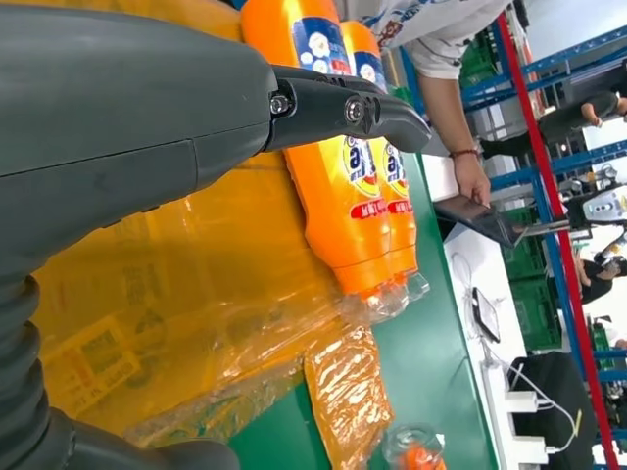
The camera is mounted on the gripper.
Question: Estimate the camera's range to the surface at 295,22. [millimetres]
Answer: 339 millimetres.

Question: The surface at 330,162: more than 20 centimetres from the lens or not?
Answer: Yes.

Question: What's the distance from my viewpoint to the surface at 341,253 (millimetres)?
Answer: I'd estimate 368 millimetres.

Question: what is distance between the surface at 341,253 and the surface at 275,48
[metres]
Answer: Straight line: 0.178 metres.

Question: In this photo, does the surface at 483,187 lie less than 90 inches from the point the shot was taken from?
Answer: Yes.

